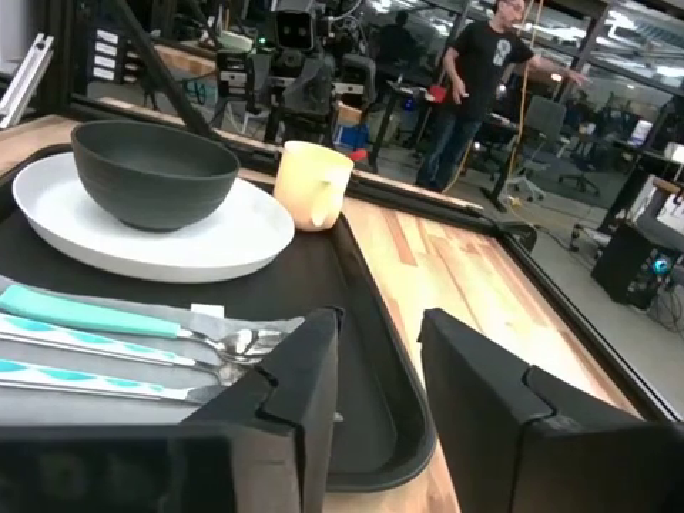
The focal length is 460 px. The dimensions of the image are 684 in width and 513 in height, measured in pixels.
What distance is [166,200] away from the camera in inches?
15.55

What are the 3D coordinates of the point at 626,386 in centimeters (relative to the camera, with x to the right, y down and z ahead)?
(28.0, 12.9, 45.5)

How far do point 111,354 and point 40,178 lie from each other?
24.0 centimetres

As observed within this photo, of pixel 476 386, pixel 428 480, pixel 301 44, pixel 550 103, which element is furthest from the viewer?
pixel 550 103

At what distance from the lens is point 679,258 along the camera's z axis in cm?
313.4

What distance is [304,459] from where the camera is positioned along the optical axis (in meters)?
0.07

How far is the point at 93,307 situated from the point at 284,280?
178 millimetres

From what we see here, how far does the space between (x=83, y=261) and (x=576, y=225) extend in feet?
14.81

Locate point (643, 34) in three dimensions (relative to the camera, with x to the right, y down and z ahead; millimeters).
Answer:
(2636, -1936, 4017)

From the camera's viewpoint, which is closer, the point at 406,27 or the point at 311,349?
the point at 311,349

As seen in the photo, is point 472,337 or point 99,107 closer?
point 472,337

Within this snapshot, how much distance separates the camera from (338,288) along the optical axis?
46.9cm

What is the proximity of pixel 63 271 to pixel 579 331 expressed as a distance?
1.743 ft

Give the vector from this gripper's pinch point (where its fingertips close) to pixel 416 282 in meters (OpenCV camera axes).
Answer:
(0.076, 0.012, 0.434)

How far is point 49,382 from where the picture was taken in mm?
253

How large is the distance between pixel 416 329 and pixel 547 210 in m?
4.54

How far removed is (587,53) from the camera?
4.13m

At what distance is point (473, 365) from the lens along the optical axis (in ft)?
0.24

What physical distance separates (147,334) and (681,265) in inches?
148.33

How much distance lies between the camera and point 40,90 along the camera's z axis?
66.0 cm

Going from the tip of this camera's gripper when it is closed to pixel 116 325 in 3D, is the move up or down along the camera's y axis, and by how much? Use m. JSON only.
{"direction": "down", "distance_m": 0.027}

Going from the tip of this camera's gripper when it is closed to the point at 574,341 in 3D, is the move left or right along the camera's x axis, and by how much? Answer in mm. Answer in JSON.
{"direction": "right", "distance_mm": 256}

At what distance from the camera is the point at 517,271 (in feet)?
2.22

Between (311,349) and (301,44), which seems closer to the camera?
(311,349)

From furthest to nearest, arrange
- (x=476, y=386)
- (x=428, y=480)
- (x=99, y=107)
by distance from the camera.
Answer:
(x=99, y=107) → (x=428, y=480) → (x=476, y=386)

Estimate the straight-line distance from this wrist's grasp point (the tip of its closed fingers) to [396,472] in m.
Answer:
0.19

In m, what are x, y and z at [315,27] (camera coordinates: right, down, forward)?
(-0.030, -0.258, 0.523)
